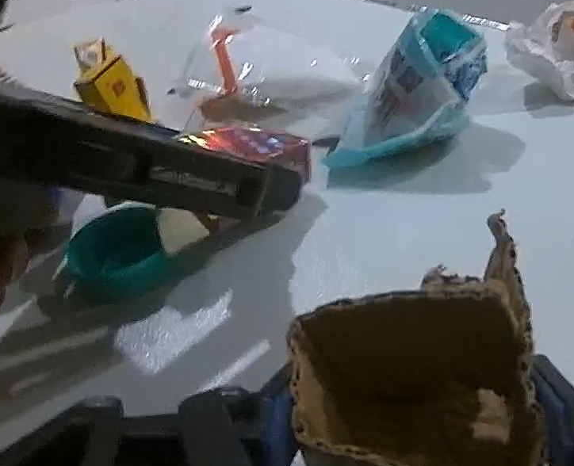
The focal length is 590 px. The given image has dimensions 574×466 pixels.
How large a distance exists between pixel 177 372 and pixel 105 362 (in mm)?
33

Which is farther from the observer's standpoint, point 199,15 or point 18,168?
point 199,15

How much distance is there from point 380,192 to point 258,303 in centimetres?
9.1

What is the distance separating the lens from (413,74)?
28.2 centimetres

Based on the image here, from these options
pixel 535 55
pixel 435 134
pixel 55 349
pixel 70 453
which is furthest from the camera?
pixel 535 55

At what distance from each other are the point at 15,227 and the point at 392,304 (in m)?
0.143

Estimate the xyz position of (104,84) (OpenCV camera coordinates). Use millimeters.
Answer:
(-109, -84, 326)

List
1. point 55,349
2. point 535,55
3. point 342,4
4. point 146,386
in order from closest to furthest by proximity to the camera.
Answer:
point 146,386, point 55,349, point 535,55, point 342,4

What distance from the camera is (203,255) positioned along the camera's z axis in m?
0.267

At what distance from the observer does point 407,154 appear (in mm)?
317

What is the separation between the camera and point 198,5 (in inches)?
26.22

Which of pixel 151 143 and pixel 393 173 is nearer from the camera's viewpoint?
pixel 151 143

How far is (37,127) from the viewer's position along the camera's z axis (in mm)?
164

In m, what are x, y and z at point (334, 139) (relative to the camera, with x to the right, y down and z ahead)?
(0.027, -0.054, 0.341)

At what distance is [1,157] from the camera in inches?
6.47

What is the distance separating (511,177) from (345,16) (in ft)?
1.097

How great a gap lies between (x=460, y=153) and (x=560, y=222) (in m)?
0.079

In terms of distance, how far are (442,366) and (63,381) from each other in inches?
6.11

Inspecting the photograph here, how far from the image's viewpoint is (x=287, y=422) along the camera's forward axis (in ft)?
0.346

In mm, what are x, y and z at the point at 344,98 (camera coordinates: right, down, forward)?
(37, -90, 387)

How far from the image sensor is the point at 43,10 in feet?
2.716

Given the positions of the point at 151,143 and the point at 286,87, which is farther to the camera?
the point at 286,87

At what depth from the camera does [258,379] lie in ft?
0.666
